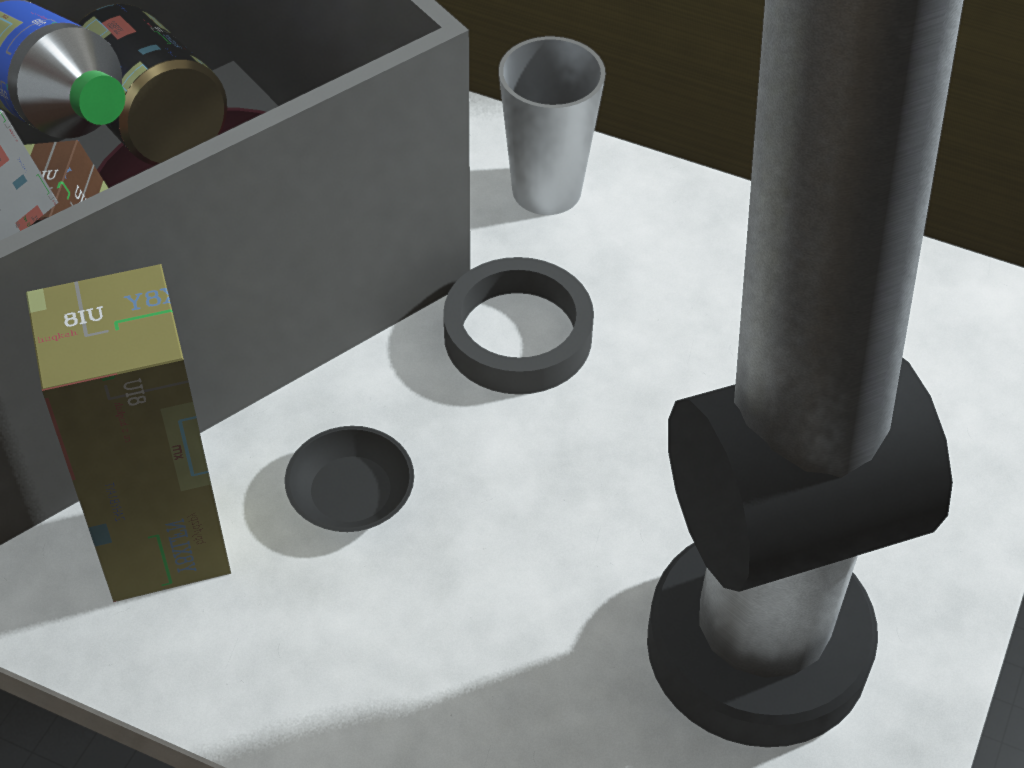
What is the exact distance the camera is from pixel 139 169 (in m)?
1.159

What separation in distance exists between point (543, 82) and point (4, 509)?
1.517 feet

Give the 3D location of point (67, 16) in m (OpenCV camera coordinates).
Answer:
(-0.307, -0.254, 1.147)

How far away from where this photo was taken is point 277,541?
100.8 cm

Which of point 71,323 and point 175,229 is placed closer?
point 71,323

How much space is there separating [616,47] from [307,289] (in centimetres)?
62.6

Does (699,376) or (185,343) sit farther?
(699,376)

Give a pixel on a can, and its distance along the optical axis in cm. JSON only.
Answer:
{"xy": [158, 86], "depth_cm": 104.8}

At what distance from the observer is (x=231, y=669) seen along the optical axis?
95.4 centimetres

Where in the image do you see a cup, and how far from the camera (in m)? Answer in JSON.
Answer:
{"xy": [549, 130], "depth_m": 1.105}

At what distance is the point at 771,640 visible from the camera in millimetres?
885

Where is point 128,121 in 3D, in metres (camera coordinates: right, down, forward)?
(-0.242, -0.166, 1.049)

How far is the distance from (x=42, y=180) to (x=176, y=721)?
312 millimetres

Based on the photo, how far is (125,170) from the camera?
1.151 metres

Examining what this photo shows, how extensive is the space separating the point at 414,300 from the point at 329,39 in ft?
0.600

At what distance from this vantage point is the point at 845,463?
0.770 m

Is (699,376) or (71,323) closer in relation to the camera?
(71,323)

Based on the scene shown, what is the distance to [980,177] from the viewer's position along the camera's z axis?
148.6cm

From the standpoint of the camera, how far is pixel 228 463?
3.423 feet
